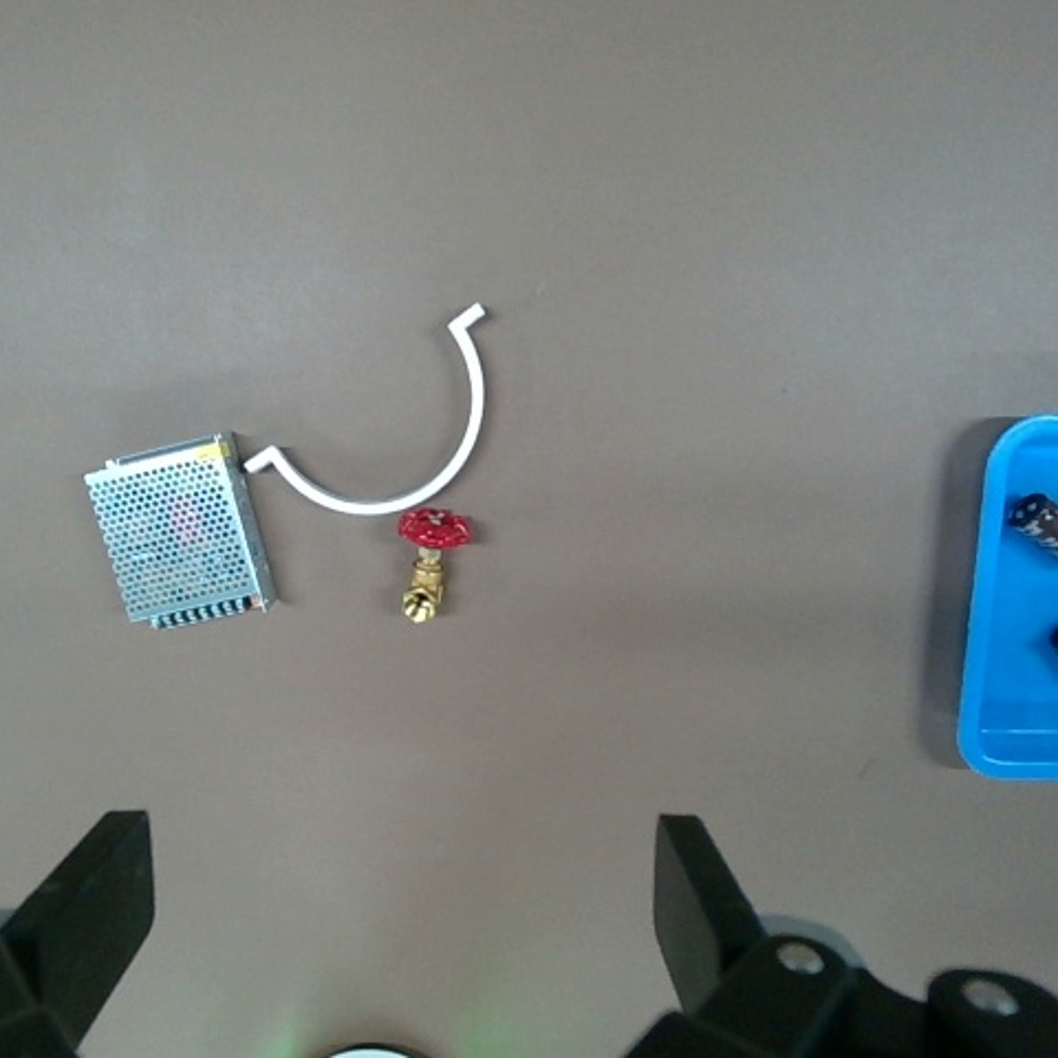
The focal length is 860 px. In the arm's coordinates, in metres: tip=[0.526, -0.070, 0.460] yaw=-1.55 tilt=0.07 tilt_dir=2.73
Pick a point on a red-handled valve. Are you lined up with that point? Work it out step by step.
Red-handled valve: pixel (437, 530)
Going straight down, the gripper lands at: (459, 535)
Offset right in the image ≈ -0.015 m
Offset up in the image ≈ 0.004 m
Image right, in the arm's axes = (cos(yaw), sin(yaw)) = (cos(-1.55), sin(-1.55)) = (0.021, -1.000)
Image up, in the arm's axes = (-sin(yaw), cos(yaw)) = (1.000, 0.021)
Move = offset right · image right + offset up · image up = -0.015 · (0.021, -1.000) + 0.004 · (1.000, 0.021) = (0.004, 0.015) m
Goal = tip + move = (0.526, -0.070) + (0.004, 0.015) = (0.530, -0.055) m
Distance to move = √(0.004² + 0.015²) = 0.016 m
Lined up (within 0.02 m)? 0.016 < 0.02, so yes
